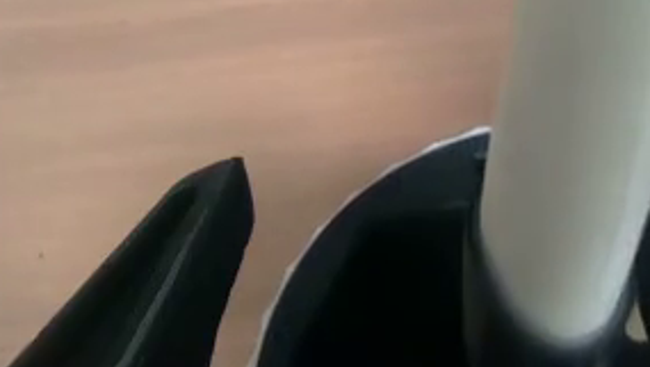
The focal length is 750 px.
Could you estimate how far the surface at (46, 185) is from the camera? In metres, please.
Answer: The surface at (46, 185) sits about 0.476 m away.
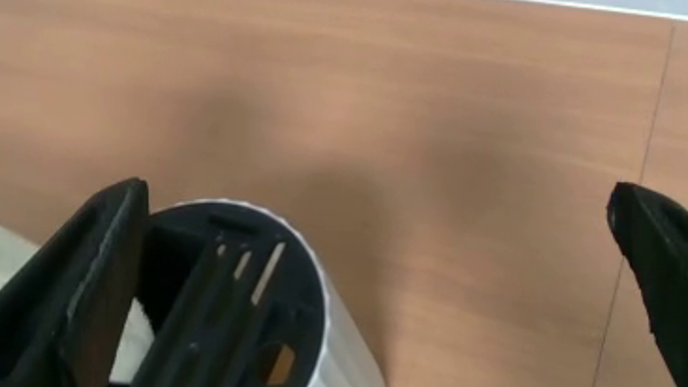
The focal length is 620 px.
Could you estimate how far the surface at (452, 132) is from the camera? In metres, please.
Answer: The surface at (452, 132) sits about 0.590 m away.
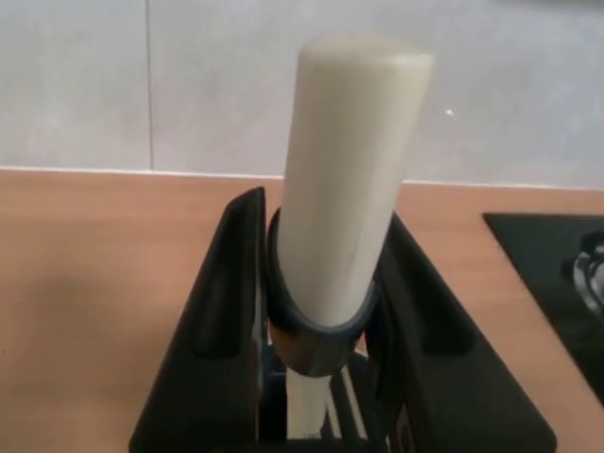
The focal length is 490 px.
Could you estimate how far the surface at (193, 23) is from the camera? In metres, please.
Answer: The surface at (193, 23) sits about 0.579 m away.
